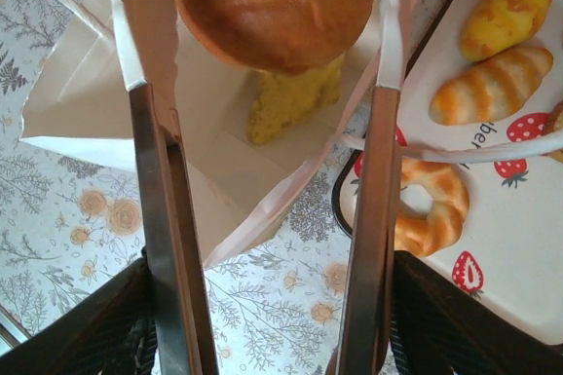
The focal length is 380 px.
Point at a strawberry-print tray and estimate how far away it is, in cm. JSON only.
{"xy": [511, 258], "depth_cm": 37.3}
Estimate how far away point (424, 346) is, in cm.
7.2
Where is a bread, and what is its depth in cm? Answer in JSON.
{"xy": [490, 92], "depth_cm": 36.7}
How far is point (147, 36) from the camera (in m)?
0.111
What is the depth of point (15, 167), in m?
0.435
